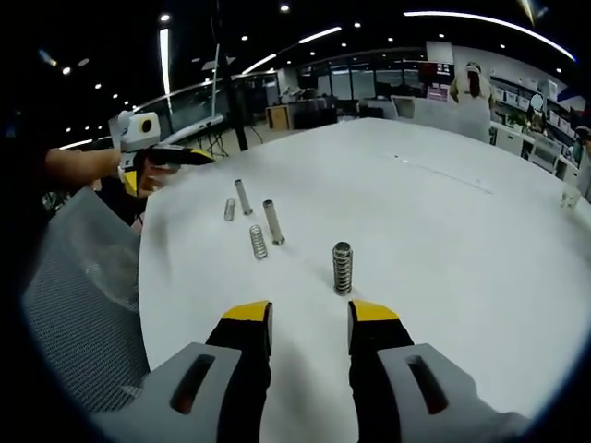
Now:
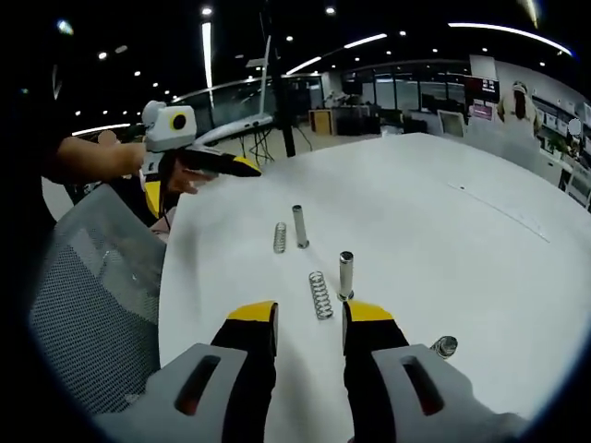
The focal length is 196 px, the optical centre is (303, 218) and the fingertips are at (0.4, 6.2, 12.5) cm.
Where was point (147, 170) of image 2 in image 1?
[124, 165]
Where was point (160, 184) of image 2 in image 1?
[136, 173]
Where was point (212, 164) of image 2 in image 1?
[176, 159]
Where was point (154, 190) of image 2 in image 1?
[134, 180]
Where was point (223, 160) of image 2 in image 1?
[184, 153]
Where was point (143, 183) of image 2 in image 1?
[123, 174]
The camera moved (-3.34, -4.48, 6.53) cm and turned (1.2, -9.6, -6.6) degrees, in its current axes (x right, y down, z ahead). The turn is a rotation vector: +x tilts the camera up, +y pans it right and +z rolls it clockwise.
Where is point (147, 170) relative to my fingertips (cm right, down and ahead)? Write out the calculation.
In image 1: (124, 165)
Lens distortion: too large to triangulate
Depth by eye ≈ 17.7 cm
Right of the camera ≈ -19.0 cm
Down from the camera ≈ -5.9 cm
From the fingertips = (right, down, depth) - fingertips = (-19.0, -5.9, 17.7) - (0.4, 6.2, 12.5) = (-19.4, -12.1, 5.2) cm
Between the fingers? no
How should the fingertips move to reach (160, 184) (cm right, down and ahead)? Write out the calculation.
In image 1: (136, 173)
Lens distortion: too large to triangulate
Depth by eye ≈ 16.8 cm
Right of the camera ≈ -15.5 cm
Down from the camera ≈ -3.7 cm
From the fingertips = (right, down, depth) - fingertips = (-15.5, -3.7, 16.8) - (0.4, 6.2, 12.5) = (-15.9, -9.9, 4.3) cm
Between the fingers? no
